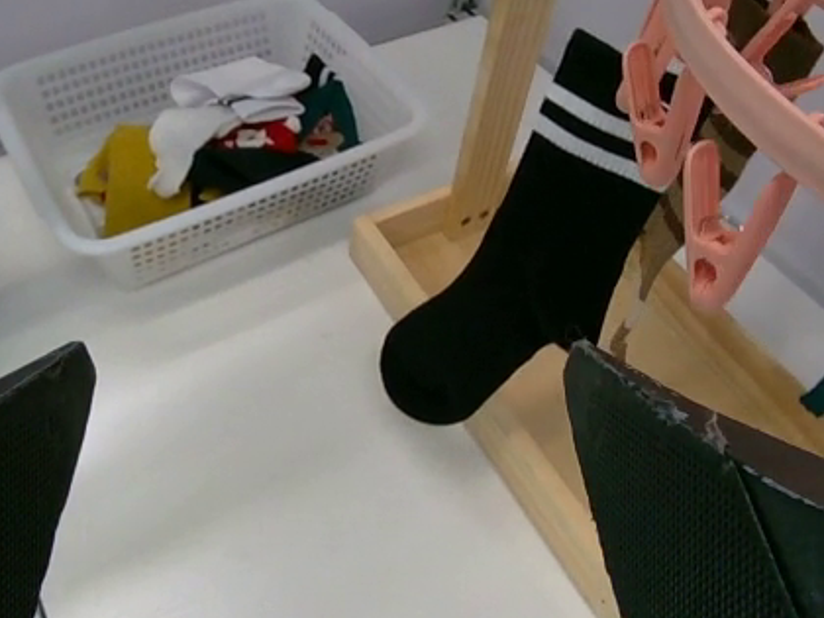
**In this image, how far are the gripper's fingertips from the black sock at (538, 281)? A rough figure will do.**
Around 30cm to the black sock at (538, 281).

